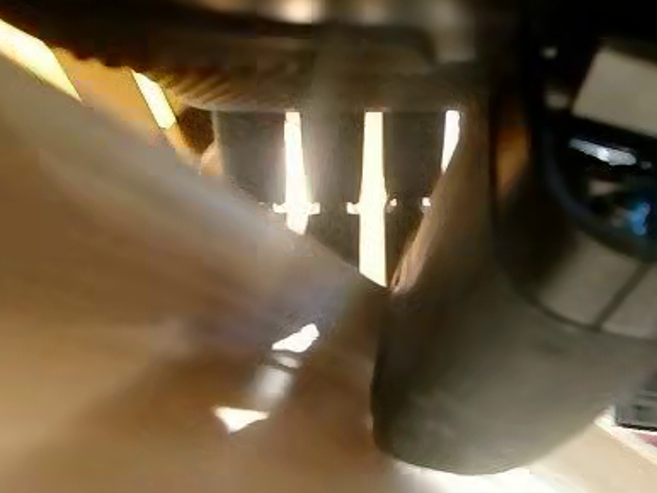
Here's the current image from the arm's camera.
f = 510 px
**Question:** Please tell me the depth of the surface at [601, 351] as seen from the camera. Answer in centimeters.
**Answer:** 6.2 cm

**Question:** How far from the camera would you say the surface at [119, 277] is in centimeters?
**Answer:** 10.9 cm

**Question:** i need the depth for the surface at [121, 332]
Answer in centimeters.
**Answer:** 10.8 cm

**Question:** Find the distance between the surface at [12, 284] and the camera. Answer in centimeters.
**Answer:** 10.8 cm

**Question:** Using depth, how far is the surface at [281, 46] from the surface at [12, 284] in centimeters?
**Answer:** 7.4 cm

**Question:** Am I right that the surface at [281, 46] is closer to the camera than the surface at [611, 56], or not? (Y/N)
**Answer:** N

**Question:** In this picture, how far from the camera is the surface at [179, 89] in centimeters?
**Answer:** 8.1 cm

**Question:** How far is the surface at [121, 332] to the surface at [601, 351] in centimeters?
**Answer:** 8.8 cm

